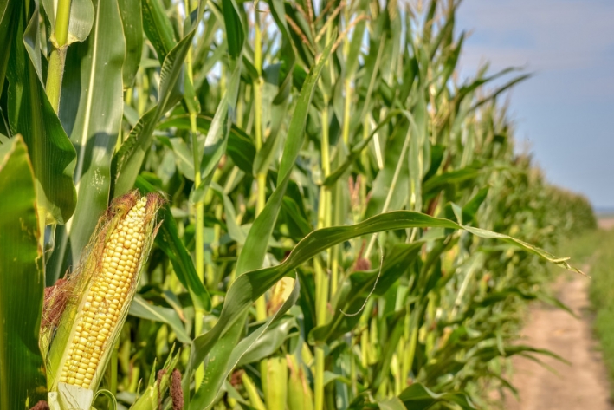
Q: For this image, is the corn cob at x=101, y=292 less than 40 cm away from the camera?
A: no
Q: Depth of the point at x=129, y=213 from the viewer?
A: The point at x=129, y=213 sits about 84.2 cm away.
Q: What's the depth to the green leaf at x=316, y=245?
A: 86.4 cm.
Q: Distance of the point at x=49, y=178 from the lens?
A: About 82.9 cm.
